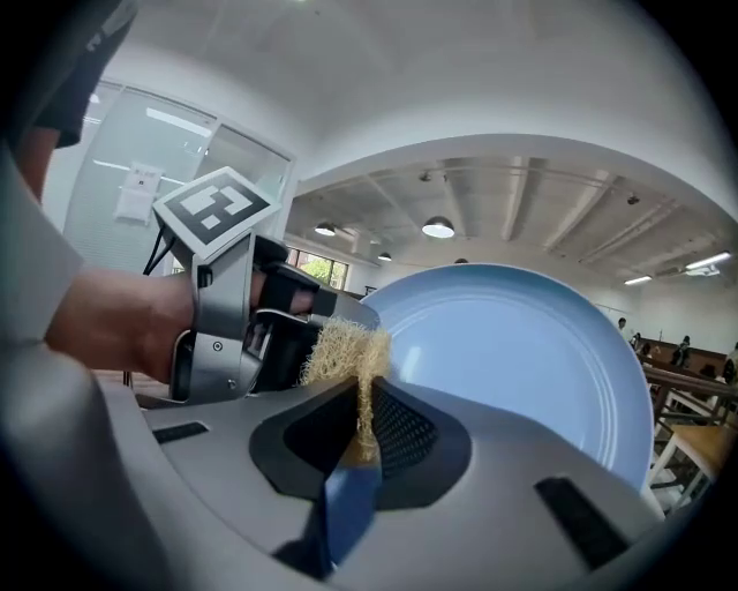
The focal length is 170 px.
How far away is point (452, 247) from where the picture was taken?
608.0 cm

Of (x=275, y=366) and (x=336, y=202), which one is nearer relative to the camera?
(x=275, y=366)

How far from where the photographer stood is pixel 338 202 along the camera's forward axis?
17.109 ft

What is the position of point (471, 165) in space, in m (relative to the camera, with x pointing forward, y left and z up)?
(2.568, -1.899, 2.396)

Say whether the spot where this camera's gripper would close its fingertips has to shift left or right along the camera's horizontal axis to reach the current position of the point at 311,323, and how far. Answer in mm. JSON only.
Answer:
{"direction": "left", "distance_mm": 32}

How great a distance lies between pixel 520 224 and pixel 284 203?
593.1 cm

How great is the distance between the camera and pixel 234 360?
0.272 feet

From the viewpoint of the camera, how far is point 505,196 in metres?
3.19

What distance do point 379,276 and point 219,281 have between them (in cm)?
738.0

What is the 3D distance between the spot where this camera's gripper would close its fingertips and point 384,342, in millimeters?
28

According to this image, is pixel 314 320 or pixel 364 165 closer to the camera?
pixel 314 320

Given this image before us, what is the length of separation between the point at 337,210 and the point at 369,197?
154.4 cm

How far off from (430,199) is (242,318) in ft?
16.40

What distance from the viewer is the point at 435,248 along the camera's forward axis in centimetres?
642.4

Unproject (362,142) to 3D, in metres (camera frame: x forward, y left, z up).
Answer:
(1.351, 0.065, 1.429)

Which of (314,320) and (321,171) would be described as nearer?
(314,320)

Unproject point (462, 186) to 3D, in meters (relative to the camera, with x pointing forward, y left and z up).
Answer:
(3.369, -2.144, 2.462)

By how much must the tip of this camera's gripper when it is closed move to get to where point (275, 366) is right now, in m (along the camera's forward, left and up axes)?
(0.024, 0.072, -0.008)

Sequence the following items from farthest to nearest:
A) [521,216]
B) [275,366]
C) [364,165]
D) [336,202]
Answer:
[336,202]
[521,216]
[364,165]
[275,366]

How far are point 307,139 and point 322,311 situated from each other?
8.841 feet

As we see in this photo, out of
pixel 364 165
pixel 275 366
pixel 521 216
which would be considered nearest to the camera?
pixel 275 366

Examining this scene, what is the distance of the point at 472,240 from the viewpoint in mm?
5709

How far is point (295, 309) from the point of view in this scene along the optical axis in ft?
0.37

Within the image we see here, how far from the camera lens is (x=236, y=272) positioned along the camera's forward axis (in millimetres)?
80

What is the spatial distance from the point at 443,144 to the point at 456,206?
149.82 inches

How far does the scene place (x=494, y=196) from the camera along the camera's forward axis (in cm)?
334.7

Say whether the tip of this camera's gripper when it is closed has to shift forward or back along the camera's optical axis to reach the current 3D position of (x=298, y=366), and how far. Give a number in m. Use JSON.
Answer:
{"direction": "forward", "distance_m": 0.034}
